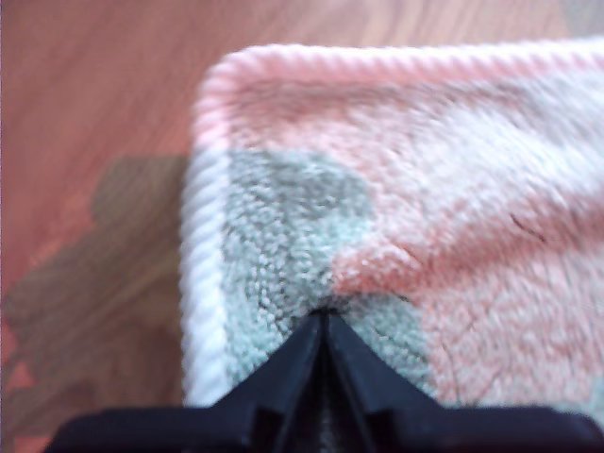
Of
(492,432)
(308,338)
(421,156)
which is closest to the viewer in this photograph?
(492,432)

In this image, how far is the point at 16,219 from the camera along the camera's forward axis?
0.147 metres

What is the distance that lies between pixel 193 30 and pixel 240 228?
0.080 metres

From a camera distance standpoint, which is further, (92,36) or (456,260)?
(92,36)

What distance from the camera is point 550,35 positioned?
14.7cm

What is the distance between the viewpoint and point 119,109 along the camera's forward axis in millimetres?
153

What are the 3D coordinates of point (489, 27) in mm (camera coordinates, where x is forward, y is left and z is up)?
(149, -63, 71)

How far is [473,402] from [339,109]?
97 millimetres

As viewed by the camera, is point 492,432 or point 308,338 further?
point 308,338

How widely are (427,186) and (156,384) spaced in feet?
0.341

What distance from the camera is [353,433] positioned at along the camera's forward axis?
0.086 metres

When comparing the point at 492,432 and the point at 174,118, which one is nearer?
the point at 492,432

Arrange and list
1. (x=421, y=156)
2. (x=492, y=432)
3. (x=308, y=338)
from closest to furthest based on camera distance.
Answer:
1. (x=492, y=432)
2. (x=308, y=338)
3. (x=421, y=156)

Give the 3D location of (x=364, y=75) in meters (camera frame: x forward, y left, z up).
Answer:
(0.140, -0.018, 0.051)

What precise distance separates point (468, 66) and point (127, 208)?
122 mm

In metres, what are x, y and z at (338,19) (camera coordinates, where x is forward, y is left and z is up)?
(0.154, -0.011, 0.076)

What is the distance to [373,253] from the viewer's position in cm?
12.7

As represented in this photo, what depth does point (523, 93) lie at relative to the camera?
14.0 cm

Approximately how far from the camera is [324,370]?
119 mm

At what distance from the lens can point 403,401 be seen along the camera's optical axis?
3.15 inches

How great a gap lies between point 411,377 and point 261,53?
0.110m

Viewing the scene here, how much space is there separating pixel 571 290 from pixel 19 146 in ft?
0.617

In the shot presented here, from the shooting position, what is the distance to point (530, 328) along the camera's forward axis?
124 mm
